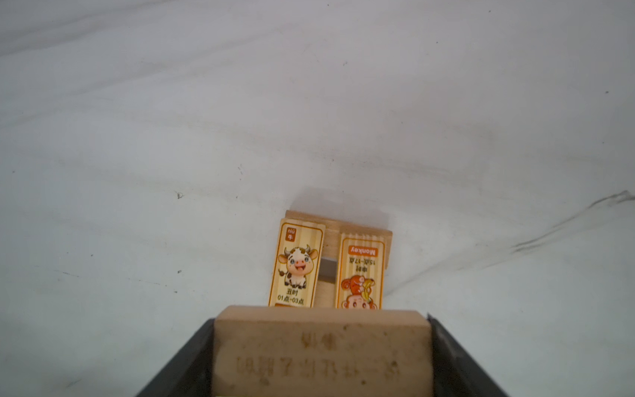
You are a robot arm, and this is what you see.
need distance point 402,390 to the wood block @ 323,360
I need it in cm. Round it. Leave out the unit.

3

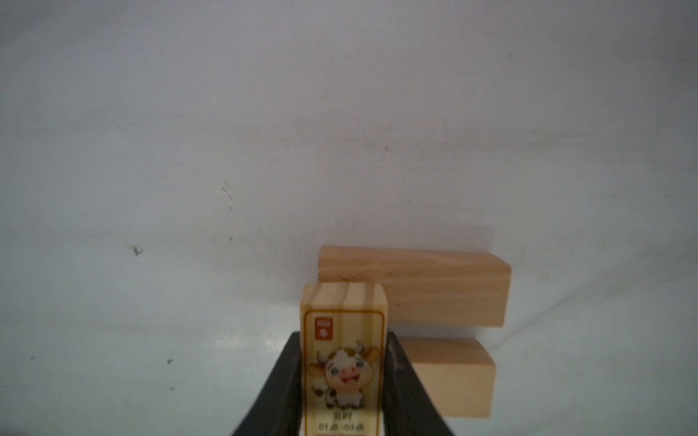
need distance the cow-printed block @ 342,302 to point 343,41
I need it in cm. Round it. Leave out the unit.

9

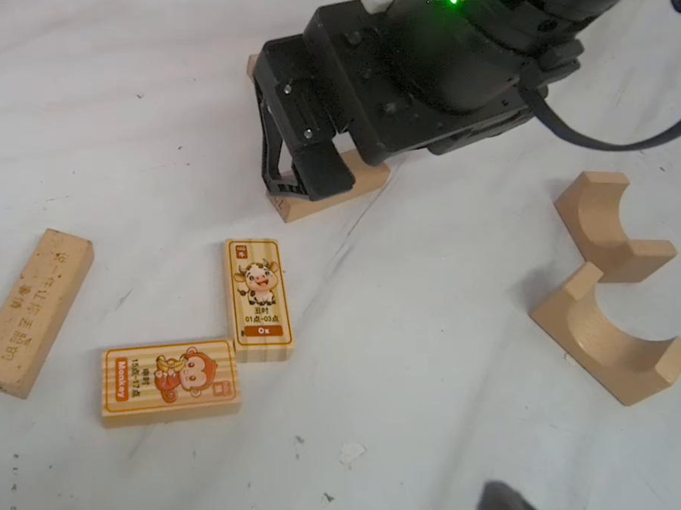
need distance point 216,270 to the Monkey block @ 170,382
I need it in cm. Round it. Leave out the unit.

7

